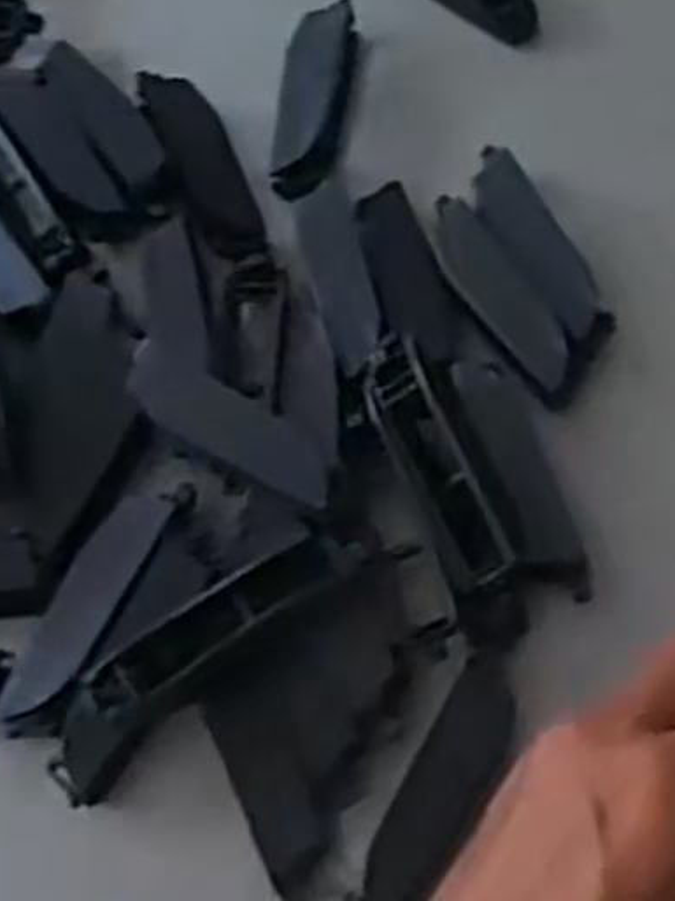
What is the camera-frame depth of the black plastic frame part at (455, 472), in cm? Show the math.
Opposite edges: (384, 338), (516, 638)
Physical size across the line of sight ≈ 8.6 cm
Apparent size = √((516 - 384)² + (638 - 338)²) = 328 px
Focal length ≈ 1290 px
Depth = focal length · physical size / apparent size = 1290 · 8.6 / 328 = 33.8 cm
